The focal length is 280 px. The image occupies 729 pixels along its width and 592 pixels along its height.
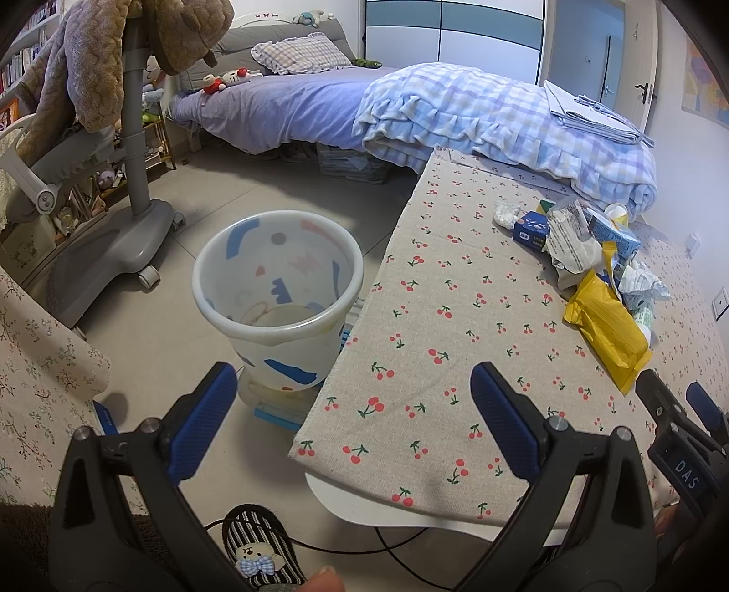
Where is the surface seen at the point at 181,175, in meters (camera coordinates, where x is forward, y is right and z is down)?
(1.191, -0.904, -0.588)

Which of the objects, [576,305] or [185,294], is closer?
[576,305]

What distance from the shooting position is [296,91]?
744 millimetres

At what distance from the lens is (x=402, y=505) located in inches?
5.10

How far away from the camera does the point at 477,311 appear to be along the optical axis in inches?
9.32

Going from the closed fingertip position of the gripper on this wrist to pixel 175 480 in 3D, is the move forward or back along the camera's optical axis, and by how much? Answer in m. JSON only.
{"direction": "back", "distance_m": 0.079}

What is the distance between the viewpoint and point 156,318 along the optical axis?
588 millimetres

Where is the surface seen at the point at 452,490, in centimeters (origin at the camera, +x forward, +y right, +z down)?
(13.4, 6.2, 12.8)

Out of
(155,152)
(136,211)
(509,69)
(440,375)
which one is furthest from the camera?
(509,69)

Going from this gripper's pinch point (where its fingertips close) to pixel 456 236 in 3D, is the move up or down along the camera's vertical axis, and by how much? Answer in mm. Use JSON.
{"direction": "up", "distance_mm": 94}

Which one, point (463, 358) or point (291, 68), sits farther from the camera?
point (291, 68)

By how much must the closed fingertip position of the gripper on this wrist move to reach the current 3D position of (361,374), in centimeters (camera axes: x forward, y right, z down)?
(6.6, 0.6, 2.9)

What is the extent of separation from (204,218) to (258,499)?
2.930ft

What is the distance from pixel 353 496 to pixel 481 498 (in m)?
0.083

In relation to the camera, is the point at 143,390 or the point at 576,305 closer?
the point at 576,305

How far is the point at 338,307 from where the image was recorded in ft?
0.825

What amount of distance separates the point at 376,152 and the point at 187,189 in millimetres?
924

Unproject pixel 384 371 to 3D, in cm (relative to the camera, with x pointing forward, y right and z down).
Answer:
(19.8, 2.3, 6.2)

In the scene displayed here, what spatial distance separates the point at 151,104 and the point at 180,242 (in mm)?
929

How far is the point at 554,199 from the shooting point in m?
0.408

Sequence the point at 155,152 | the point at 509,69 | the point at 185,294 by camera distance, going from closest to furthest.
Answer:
the point at 185,294
the point at 155,152
the point at 509,69

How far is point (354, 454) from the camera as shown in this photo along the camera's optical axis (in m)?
0.153

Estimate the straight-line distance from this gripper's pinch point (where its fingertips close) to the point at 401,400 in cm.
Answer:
7.6

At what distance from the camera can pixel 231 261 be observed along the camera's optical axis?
33.8cm

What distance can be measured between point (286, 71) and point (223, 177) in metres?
0.776

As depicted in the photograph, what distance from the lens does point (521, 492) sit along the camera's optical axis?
4.94 inches

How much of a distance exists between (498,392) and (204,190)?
127.2 cm
